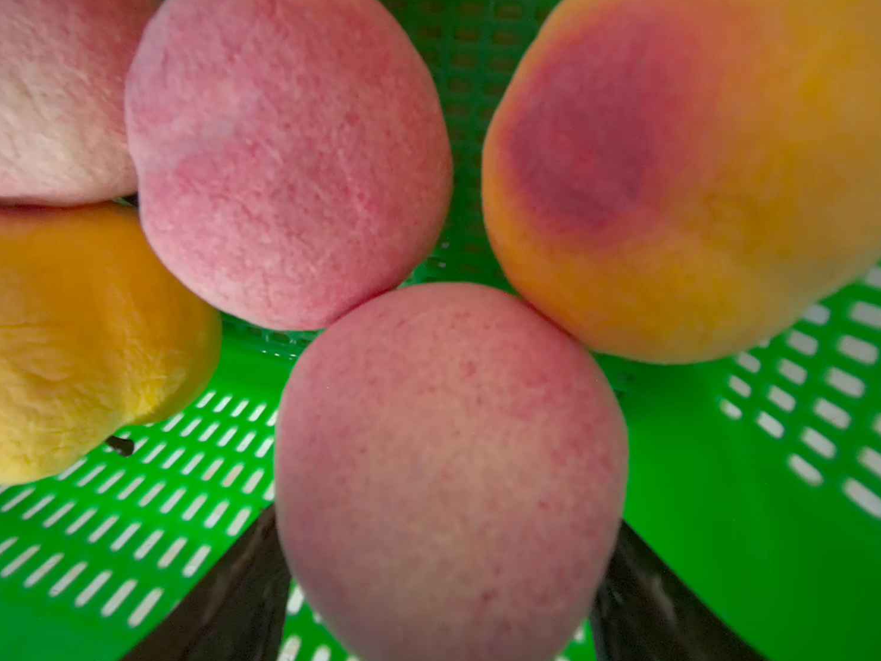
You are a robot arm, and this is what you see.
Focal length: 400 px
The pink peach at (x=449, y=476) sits 3 cm from the gripper's fingertips.
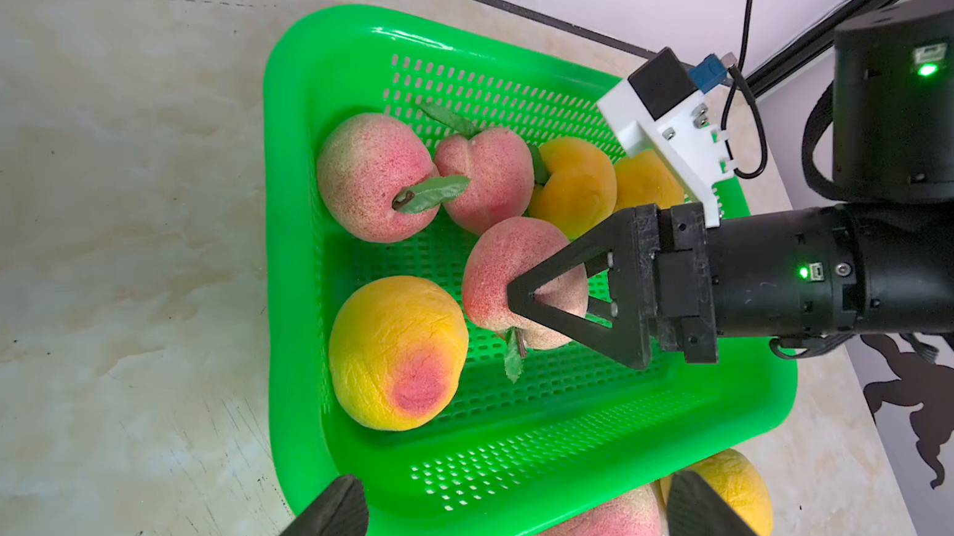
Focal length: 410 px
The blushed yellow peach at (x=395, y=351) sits 11 cm from the gripper's fingertips.
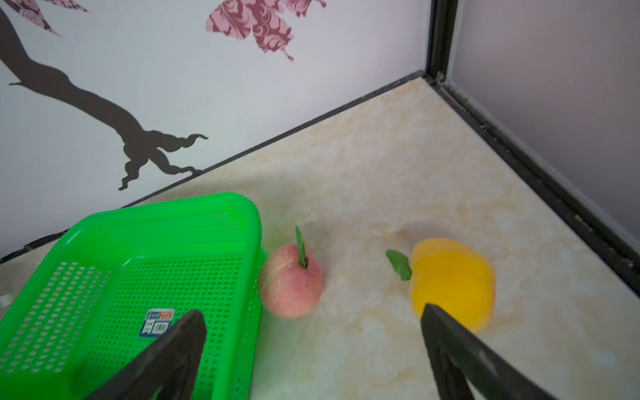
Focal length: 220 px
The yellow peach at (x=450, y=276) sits 15 cm from the gripper's fingertips.
